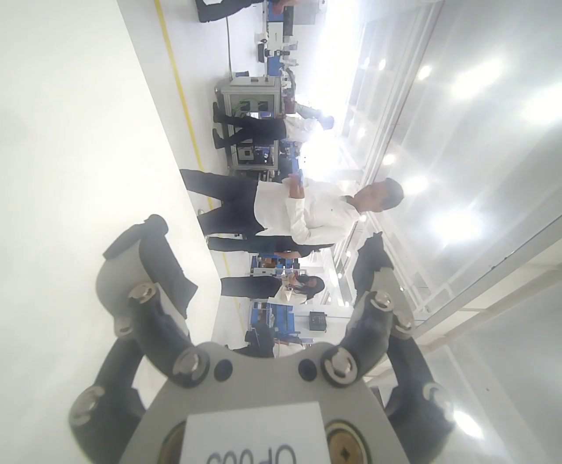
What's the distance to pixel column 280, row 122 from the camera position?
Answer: 3071 millimeters
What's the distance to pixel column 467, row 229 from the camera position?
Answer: 3276 millimeters
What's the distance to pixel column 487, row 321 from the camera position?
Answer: 3400 millimeters
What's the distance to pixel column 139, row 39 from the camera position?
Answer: 1317 millimeters
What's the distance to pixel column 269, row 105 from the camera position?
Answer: 2940 millimeters
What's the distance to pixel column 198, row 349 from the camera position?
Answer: 63 millimeters
